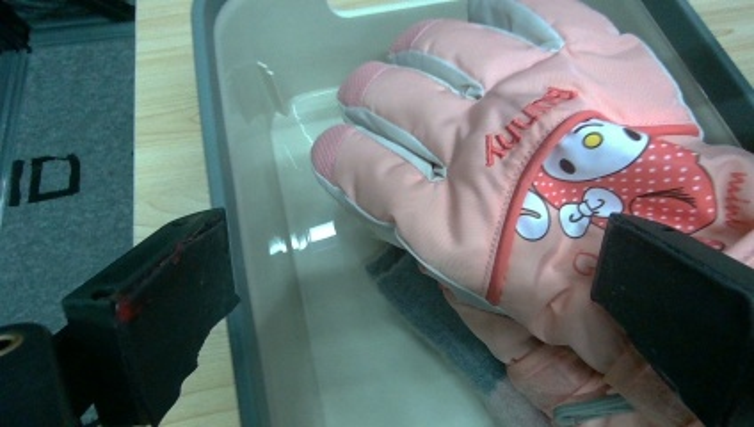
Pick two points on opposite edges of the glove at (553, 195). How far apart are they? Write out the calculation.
True span ≈ 9.2 cm
Opposite edges: (482, 311), (644, 47)
Span in pixels = √((644 - 482)² + (311 - 47)²) = 310 px
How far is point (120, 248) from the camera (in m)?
0.909
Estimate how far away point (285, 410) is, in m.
0.117
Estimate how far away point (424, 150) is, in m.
0.119
